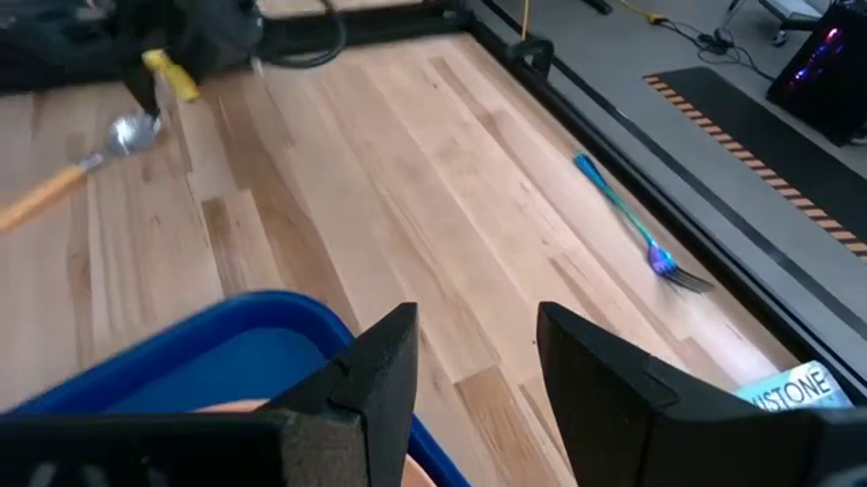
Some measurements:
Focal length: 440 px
> how far the fork from gripper fingers
Report lengths in millimeters. Just the number.
358
